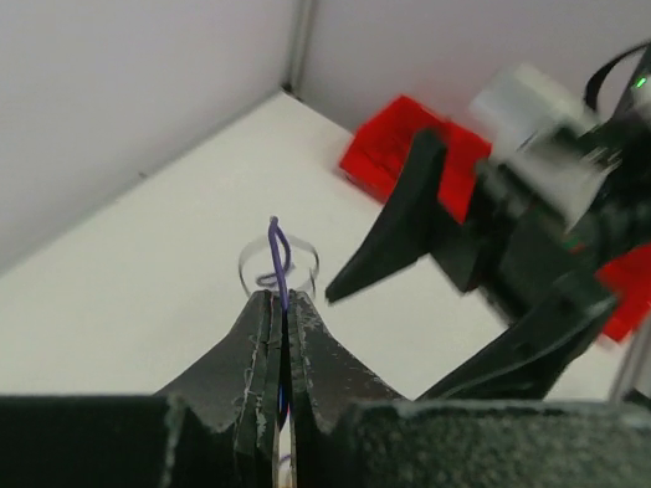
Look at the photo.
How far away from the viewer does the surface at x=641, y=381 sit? 77 cm.
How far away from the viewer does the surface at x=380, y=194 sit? 88 cm.
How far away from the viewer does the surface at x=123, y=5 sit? 61 cm.
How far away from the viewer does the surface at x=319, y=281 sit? 76 cm.
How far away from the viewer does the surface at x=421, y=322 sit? 75 cm.
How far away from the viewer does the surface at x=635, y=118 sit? 27 cm.
